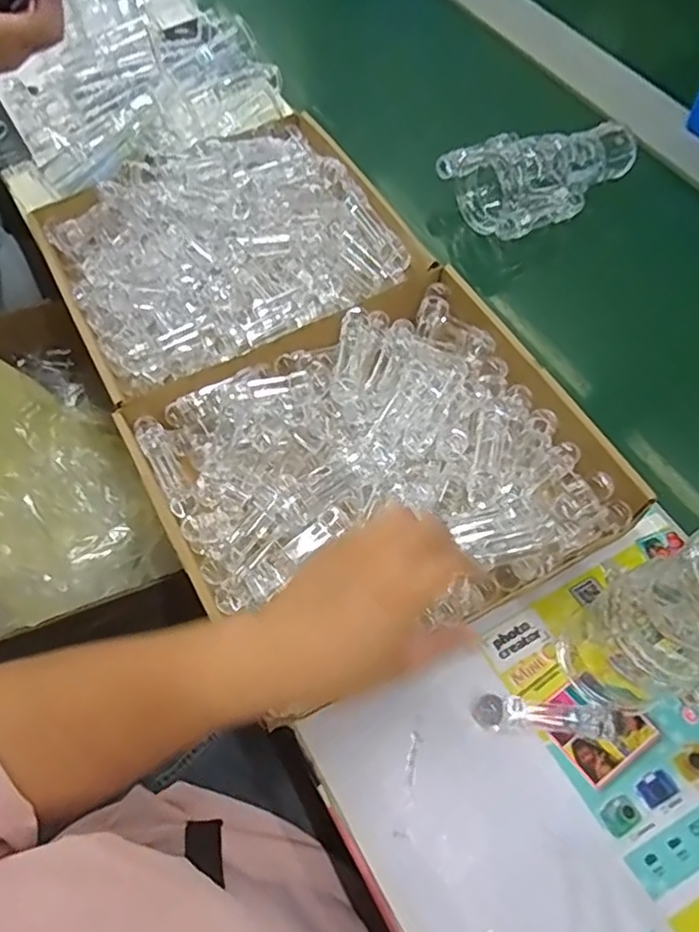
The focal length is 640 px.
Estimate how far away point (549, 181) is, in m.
0.619
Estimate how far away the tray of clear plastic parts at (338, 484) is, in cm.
47.9
